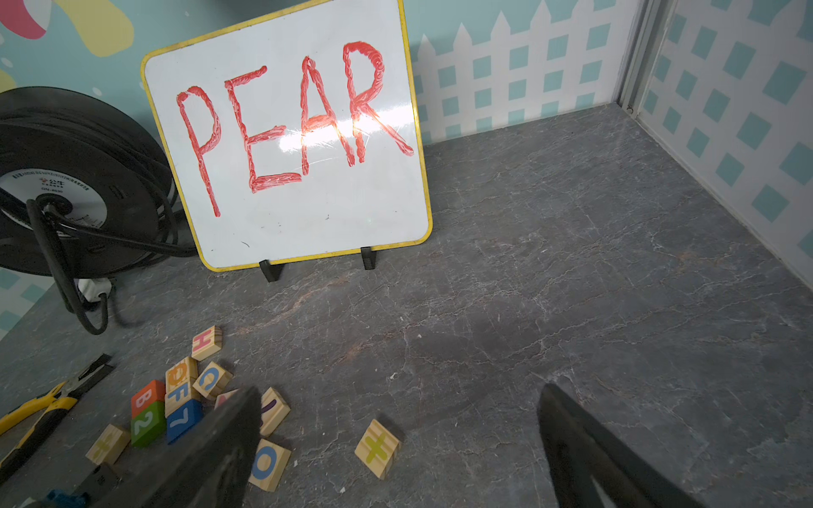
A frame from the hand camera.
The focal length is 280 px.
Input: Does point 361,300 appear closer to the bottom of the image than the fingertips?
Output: nope
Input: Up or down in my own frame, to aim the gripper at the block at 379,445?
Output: down
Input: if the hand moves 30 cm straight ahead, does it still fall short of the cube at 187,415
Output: nope
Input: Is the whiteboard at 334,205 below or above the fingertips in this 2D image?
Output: above
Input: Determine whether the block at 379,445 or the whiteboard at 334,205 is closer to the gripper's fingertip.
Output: block
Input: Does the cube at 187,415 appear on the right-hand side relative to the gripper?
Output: nope
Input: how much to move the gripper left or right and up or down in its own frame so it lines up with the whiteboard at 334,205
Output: left 9.1 cm, down 3.7 cm
